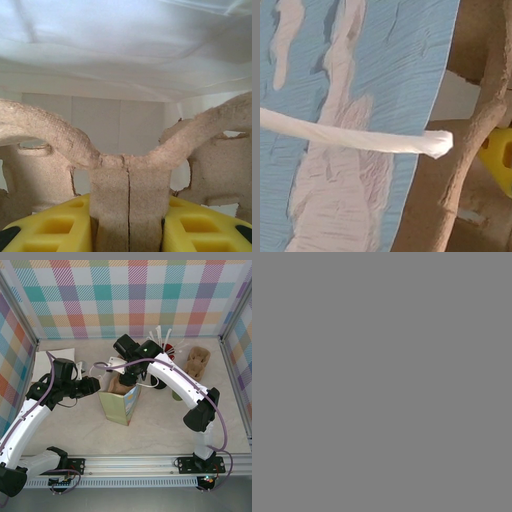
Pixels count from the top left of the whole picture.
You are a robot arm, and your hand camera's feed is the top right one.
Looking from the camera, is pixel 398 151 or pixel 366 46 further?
pixel 366 46

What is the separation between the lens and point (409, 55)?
4.21 inches

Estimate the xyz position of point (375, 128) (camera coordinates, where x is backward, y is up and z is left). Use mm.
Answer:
(-107, -1, 3)

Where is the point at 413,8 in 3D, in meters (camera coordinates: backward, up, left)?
(-0.111, 0.031, -0.007)

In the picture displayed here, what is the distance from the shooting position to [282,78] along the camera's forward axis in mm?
156

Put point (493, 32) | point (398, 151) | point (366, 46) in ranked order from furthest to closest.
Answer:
point (493, 32) > point (366, 46) > point (398, 151)

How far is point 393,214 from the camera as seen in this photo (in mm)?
95

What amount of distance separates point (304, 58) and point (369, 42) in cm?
3.7

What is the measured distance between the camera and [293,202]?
0.128 metres

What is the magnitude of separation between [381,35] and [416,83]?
2.3 cm

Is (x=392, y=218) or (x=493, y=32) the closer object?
(x=392, y=218)

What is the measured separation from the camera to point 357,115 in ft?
0.377

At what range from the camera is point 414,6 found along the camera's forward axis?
0.364ft

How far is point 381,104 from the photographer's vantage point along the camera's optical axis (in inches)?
4.27

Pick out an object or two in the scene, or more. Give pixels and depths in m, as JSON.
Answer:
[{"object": "paper bag", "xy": [343, 95], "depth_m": 0.122}]

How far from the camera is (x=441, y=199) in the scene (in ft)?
0.405

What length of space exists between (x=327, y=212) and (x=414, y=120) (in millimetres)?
38

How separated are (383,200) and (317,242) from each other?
1.10 inches
